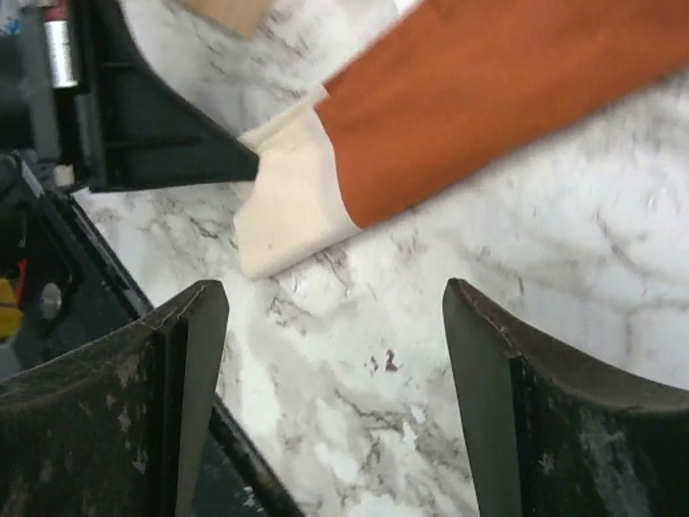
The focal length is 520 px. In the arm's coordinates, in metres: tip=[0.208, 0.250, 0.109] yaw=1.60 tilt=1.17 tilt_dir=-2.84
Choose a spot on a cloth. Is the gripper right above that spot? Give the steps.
Cloth: pixel (577, 7)
Where the gripper would land: (462, 307)
Gap right in the image ~ 0.063 m
Gap up in the image ~ 0.111 m
Image right, in the arm's axes = (cos(yaw), sin(yaw)) = (cos(1.60), sin(1.60)) = (-0.029, 1.000)
Image up, in the arm's axes = (-sin(yaw), cos(yaw)) = (-1.000, -0.029)
Move = gap right * image right + gap up * image up = 0.063 * (-0.029, 1.000) + 0.111 * (-1.000, -0.029) = (-0.113, 0.060) m
Target = tip + move = (0.208, 0.250) + (-0.113, 0.060) = (0.095, 0.310) m
Length of the move = sqrt((-0.113)**2 + 0.060**2) = 0.128 m
Lined up (within 0.02 m)? 0.128 >= 0.02, so no
